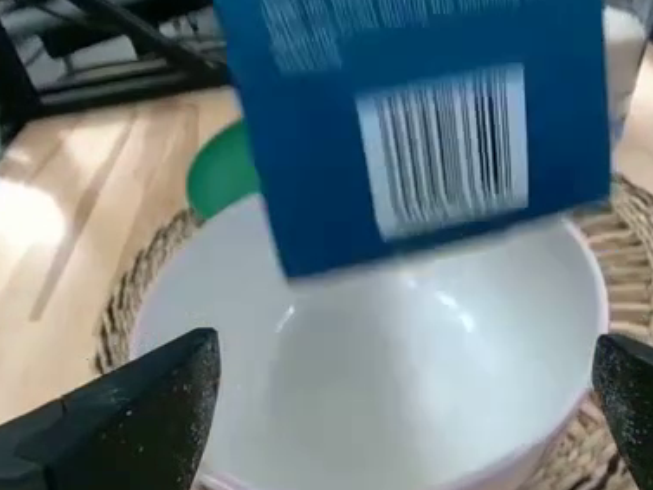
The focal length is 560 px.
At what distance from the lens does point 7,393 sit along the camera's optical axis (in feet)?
1.14

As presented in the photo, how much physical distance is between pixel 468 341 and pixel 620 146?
0.905 feet

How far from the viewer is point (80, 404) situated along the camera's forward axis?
0.07 meters

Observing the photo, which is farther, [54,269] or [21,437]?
[54,269]

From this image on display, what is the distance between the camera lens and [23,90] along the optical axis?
0.70 m

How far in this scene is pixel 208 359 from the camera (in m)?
0.10

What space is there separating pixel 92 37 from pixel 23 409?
0.69 m

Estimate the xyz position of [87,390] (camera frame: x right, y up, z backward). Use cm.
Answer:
(-3.3, -2.0, -7.9)

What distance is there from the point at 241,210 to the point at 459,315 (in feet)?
0.40

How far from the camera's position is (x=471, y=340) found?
0.27m

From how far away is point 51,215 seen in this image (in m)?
0.52

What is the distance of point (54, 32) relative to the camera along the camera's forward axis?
33.70 inches

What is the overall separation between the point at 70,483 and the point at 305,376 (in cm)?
22.0

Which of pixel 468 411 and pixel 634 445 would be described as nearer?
pixel 634 445

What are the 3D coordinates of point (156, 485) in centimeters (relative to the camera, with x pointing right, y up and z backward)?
(-2.4, -3.5, -8.2)

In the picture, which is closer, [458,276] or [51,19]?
[458,276]

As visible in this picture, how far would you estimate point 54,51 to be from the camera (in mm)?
860

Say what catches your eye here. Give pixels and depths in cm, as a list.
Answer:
- white bowl (387,376): 26.8 cm
